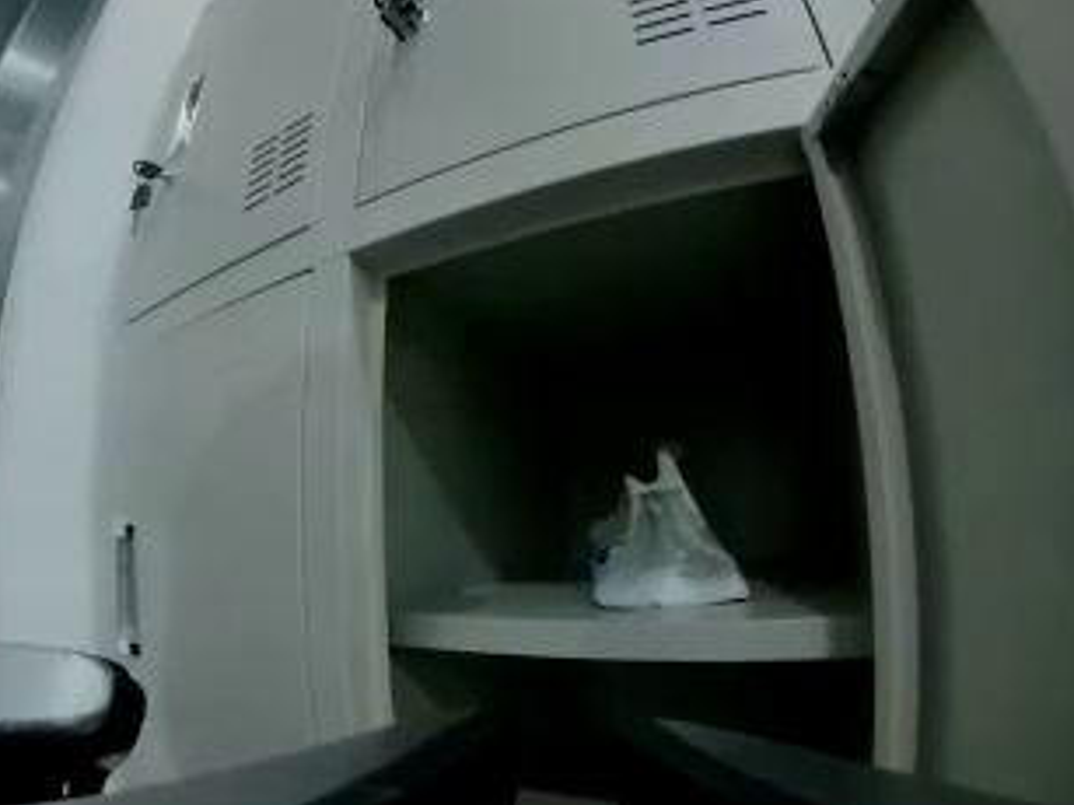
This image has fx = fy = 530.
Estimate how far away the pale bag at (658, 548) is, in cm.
31.9
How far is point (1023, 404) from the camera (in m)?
0.117
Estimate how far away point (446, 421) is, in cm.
41.0
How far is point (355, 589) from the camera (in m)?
0.267
